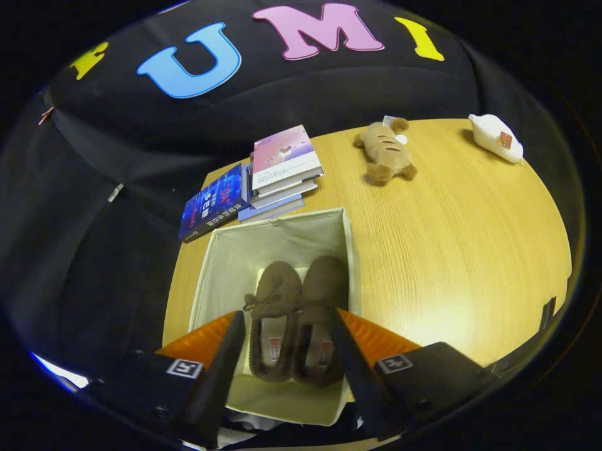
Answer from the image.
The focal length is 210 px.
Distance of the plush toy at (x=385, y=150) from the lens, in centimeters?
About 41.3 cm

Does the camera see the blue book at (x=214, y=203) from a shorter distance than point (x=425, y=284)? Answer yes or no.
No

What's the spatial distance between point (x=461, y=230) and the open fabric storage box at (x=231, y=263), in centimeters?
About 42.9 cm

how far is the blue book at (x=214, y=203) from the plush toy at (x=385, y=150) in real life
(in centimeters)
About 46.5 cm

